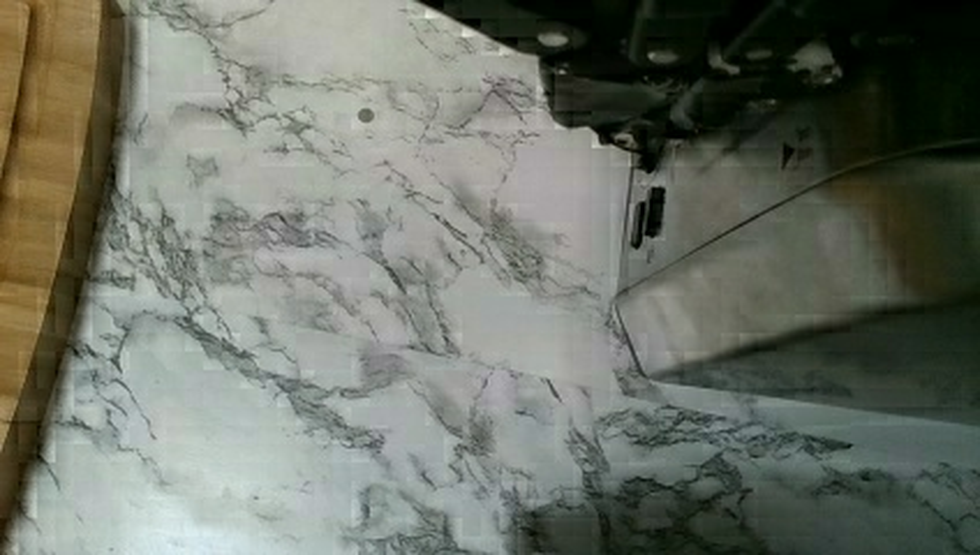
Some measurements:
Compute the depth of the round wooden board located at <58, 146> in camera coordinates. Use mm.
250
